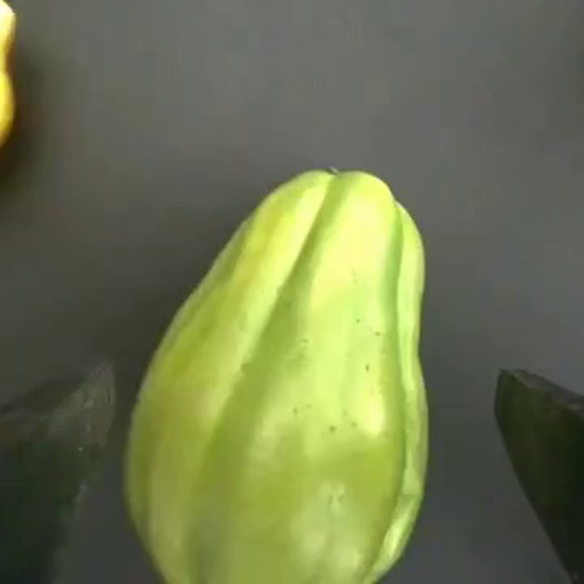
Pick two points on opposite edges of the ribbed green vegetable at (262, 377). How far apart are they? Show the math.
Real size ~ 5.9 cm
Opposite edges: (145, 377), (422, 377)
Size in pixels = 422 - 145 = 277 px
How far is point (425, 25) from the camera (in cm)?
14.9
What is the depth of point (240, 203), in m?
0.153
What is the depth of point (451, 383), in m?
0.165
